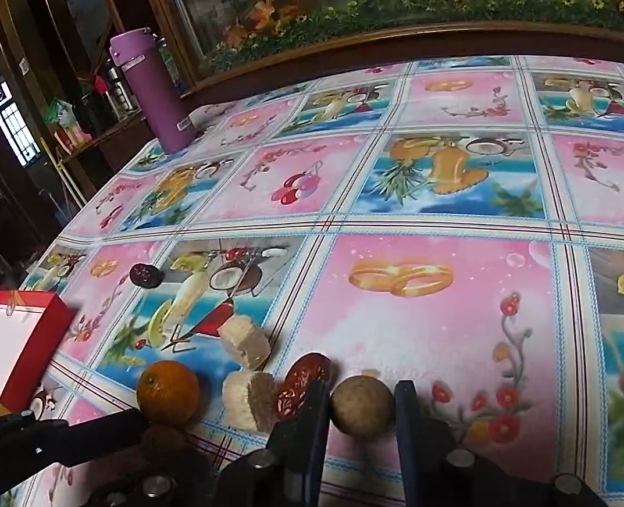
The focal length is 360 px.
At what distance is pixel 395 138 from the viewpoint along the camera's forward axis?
301 millimetres

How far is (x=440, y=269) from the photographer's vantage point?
173 mm

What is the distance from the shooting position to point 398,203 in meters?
0.23

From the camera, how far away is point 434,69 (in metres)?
0.39

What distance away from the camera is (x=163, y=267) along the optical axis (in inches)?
10.48

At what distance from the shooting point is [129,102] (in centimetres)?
156.4

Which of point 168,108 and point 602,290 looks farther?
point 168,108

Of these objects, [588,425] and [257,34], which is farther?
[257,34]

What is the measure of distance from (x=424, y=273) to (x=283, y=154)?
8.65 inches

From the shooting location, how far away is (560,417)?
0.10 meters

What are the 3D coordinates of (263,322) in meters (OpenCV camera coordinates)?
(-0.026, 0.036, 0.187)

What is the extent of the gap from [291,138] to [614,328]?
1.120 feet

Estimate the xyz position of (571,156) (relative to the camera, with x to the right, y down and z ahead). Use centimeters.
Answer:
(19.2, -8.2, 21.3)

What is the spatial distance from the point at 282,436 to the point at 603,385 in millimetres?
123

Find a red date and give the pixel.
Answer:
[303,384]

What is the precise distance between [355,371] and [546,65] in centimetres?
42.4

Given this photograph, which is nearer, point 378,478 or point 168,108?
point 378,478

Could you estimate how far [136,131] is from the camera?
54.85 inches
